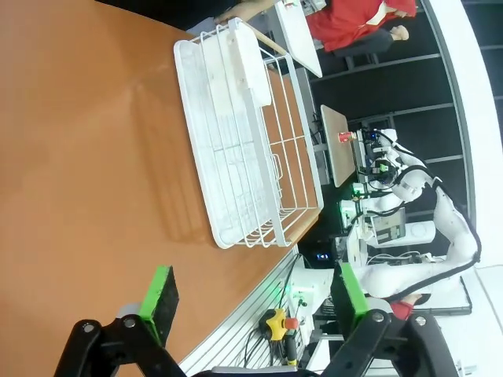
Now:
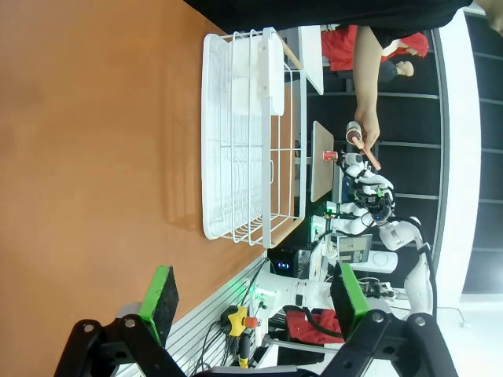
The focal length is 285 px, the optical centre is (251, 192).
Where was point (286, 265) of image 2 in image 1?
[325, 256]
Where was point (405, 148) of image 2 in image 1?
[419, 113]
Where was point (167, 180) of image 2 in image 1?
[162, 197]
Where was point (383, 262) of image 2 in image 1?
[422, 233]
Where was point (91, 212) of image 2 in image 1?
[85, 246]
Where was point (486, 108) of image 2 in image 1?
[490, 55]
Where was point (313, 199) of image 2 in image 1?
[338, 184]
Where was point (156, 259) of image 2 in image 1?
hidden
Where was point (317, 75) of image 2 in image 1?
[312, 59]
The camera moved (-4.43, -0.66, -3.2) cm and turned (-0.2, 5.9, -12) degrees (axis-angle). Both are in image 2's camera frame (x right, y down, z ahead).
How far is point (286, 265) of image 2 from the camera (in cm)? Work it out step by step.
In image 1: (325, 256)
Lens distortion: small
With the camera's turn undone = (325, 256) rotated by (0.2, -5.9, 12) degrees = (280, 264)
Shift in x = 280 - 286 = -6 px, too small to triangulate
Depth by eye ~ 276.4 cm
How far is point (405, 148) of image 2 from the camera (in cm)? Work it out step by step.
In image 1: (419, 113)
Lens distortion: too large to triangulate
Depth by eye ~ 341.8 cm
